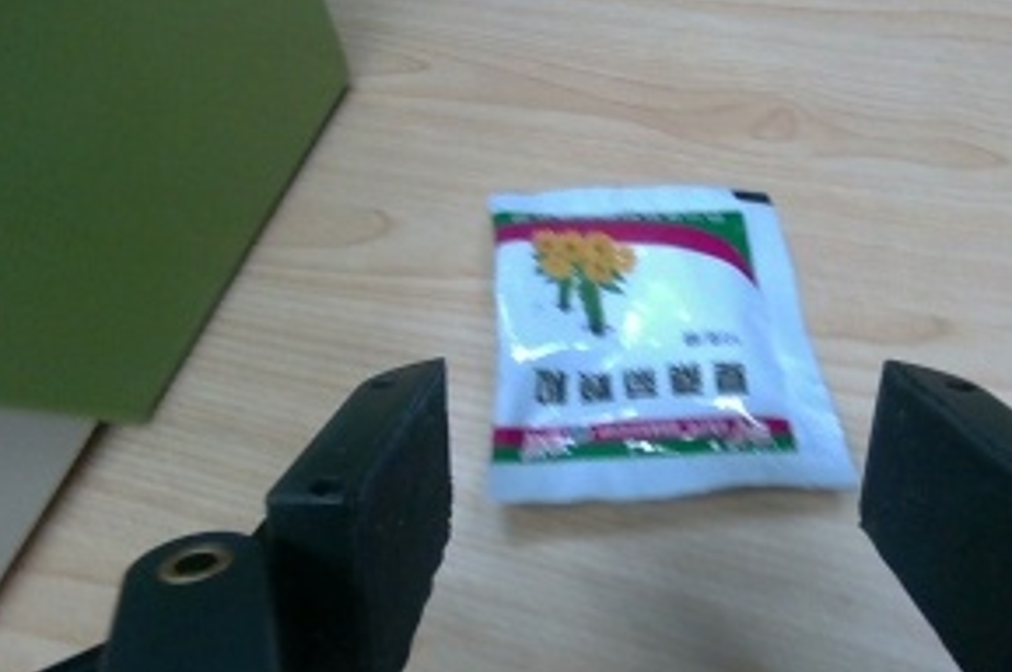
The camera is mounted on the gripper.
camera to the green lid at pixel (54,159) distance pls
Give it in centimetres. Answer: Around 13.1 centimetres
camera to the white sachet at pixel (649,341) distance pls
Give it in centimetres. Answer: Around 15.9 centimetres
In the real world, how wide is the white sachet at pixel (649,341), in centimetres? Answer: Around 6.7 centimetres
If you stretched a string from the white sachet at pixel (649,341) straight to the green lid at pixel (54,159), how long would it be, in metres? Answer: Around 0.113 metres
